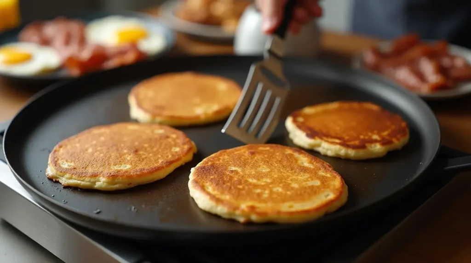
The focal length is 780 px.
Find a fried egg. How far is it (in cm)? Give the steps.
Pixel: (124, 33)
Edge pixels: (87, 26), (164, 42)
Size in the image = sqrt((164 - 87)^2 + (42 - 26)^2) = 79 px
Real size: about 9.4 cm
Distance from the camera = focal length * real size / size in the image = 780 * 9.4 / 79 = 92.8 cm
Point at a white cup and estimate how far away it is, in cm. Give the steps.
Pixel: (257, 38)
Edge pixels: (236, 32), (319, 42)
Size in the image = sqrt((319 - 236)^2 + (42 - 32)^2) = 84 px
Real size: about 9.0 cm
Distance from the camera = focal length * real size / size in the image = 780 * 9.0 / 84 = 83.6 cm
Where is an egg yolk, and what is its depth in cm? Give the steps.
Pixel: (131, 35)
Edge pixels: (117, 37), (147, 32)
Size in the image = sqrt((147 - 117)^2 + (37 - 32)^2) = 30 px
Real size: about 3.6 cm
Distance from the camera = focal length * real size / size in the image = 780 * 3.6 / 30 = 93.6 cm
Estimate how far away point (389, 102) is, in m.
0.733
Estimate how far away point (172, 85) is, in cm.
75.3
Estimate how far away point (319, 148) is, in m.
0.656
